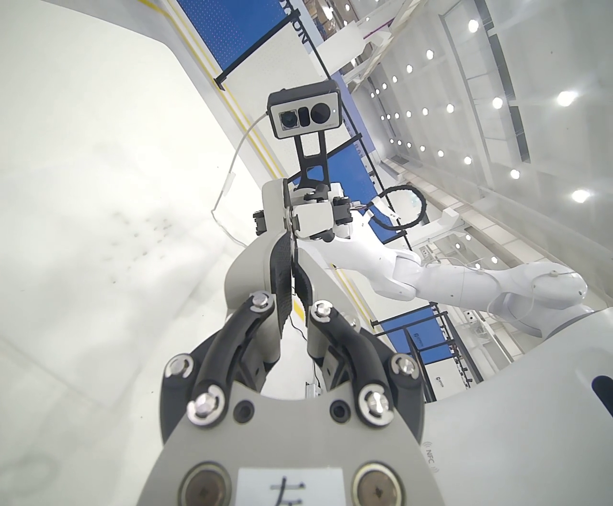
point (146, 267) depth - 26.9 centimetres
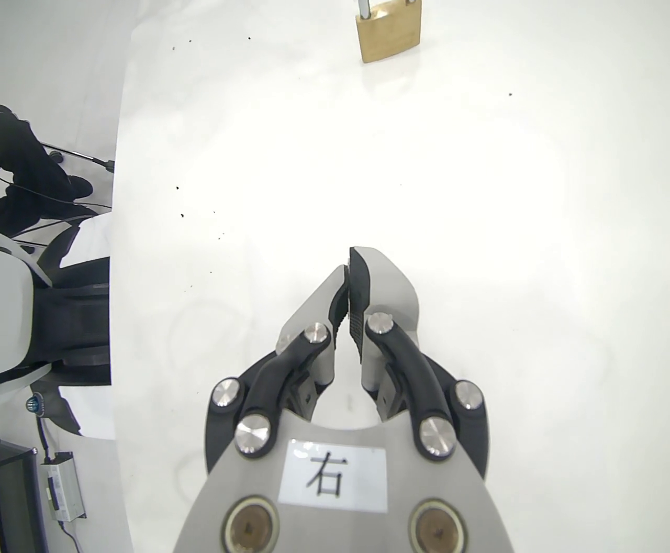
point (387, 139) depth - 16.9 centimetres
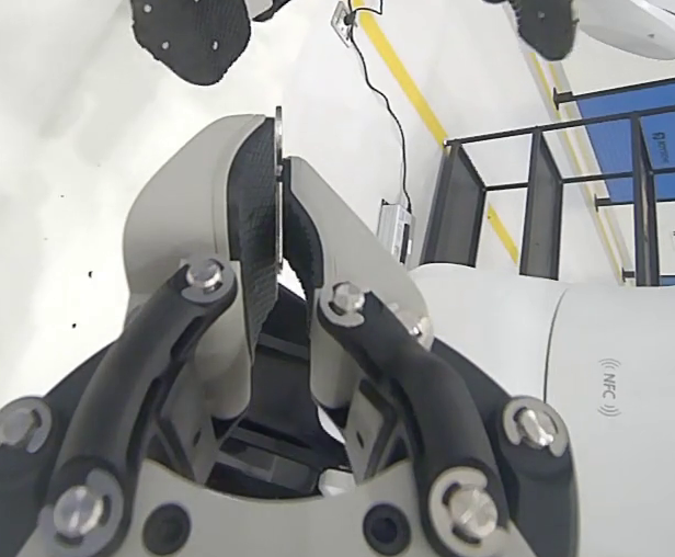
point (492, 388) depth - 8.8 centimetres
